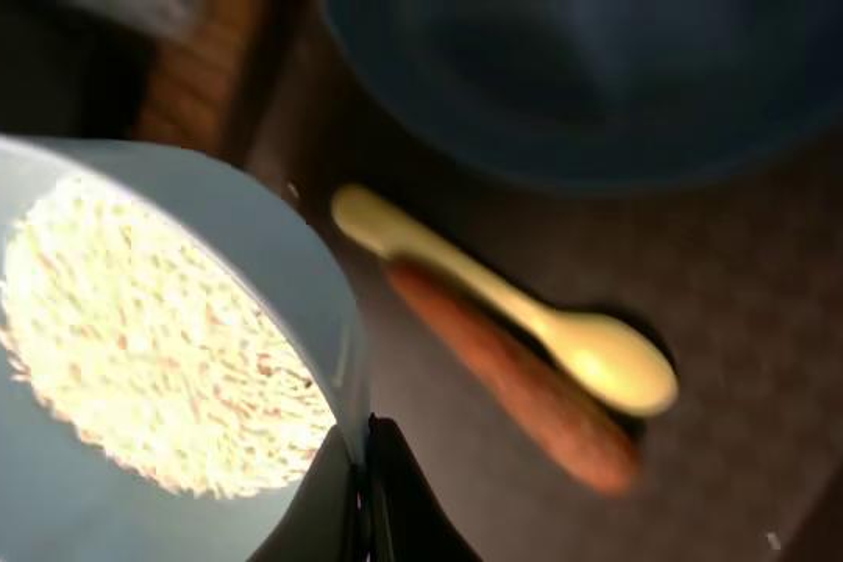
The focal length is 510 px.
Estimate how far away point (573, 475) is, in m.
0.219
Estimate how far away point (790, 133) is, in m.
0.158
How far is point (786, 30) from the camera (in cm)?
17.9
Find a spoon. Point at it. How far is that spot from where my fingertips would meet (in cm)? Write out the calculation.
Where the fingertips would meet: at (350, 465), depth ≈ 9.5 cm
Spoon: at (608, 356), depth ≈ 20.6 cm
Forward = object depth - fingertip depth = 20.6 - 9.5 = 11.1 cm
Right of the fingertips ≈ 10.5 cm
Down from the fingertips ≈ -0.3 cm
Distance = √(forward² + right² + down²) = √(11.1² + 10.5² + (-0.3)²) = 15.3 cm
